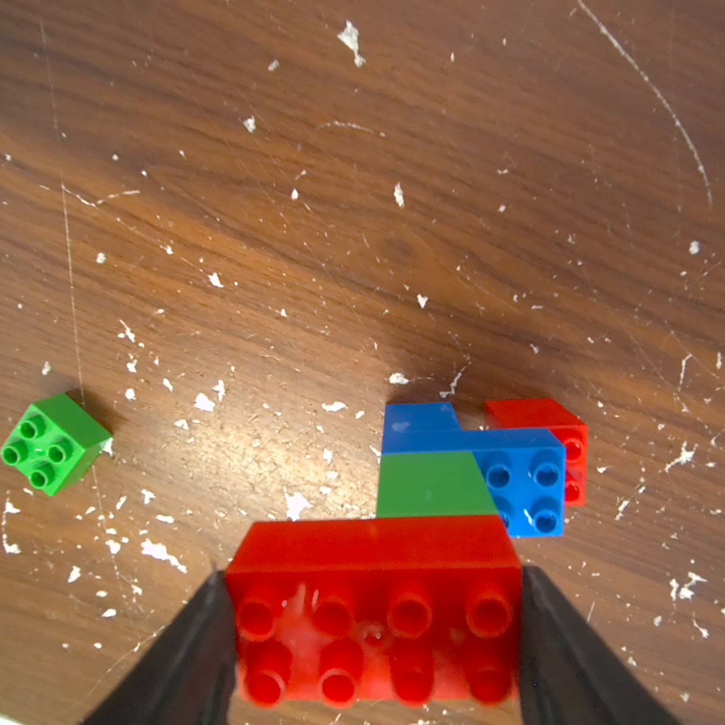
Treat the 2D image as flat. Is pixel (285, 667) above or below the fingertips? Below.
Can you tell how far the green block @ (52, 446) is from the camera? 18.9 centimeters.
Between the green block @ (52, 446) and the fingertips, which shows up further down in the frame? The fingertips.
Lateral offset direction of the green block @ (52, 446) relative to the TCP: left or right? Left.
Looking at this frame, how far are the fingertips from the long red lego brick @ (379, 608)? 1.4 centimeters.
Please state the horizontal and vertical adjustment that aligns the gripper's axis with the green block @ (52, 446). Left: 14.7 centimeters; down: 2.8 centimeters.
